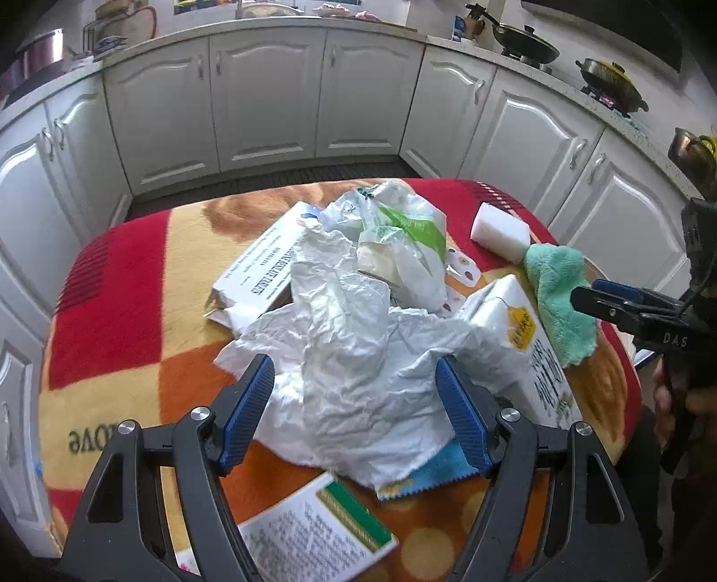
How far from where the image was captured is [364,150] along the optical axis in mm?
1264

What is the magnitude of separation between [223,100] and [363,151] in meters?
0.731

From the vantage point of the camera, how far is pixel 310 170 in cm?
123.3

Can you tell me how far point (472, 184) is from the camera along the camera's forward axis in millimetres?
333

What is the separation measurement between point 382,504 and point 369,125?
1.394m

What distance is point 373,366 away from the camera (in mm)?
112

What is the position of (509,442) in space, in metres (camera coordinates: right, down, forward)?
(0.044, 0.042, 0.061)

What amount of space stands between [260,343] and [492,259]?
21.8cm

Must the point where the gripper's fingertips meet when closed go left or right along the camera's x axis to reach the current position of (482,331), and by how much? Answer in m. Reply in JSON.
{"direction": "right", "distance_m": 0.052}

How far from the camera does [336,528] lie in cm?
8.7

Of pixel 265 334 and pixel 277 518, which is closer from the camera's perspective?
pixel 277 518

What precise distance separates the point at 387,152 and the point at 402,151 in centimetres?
7.9

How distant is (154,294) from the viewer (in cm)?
17.2

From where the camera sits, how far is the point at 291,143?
1.100 meters

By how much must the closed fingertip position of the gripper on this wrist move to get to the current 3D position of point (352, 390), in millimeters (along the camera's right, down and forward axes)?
(-1, 6, -20)

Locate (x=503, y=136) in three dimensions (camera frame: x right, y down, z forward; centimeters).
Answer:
(50.7, -54.0, 73.6)

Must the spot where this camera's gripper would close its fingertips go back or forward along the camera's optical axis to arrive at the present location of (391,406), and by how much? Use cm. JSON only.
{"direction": "back", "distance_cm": 2.1}

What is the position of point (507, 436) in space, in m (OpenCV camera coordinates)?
(0.046, 0.043, 0.065)

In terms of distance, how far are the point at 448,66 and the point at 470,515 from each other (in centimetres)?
130.7

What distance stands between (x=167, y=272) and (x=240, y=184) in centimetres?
110.6

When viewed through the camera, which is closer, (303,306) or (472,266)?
(303,306)

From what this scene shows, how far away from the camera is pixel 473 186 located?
12.95 inches

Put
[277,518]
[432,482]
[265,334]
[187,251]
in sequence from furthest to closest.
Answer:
[187,251]
[265,334]
[432,482]
[277,518]

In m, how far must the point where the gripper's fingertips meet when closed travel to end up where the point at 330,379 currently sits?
0.020

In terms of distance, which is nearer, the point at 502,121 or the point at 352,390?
the point at 352,390

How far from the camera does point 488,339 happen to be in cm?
10.2

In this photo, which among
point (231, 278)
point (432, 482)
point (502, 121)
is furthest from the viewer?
point (502, 121)
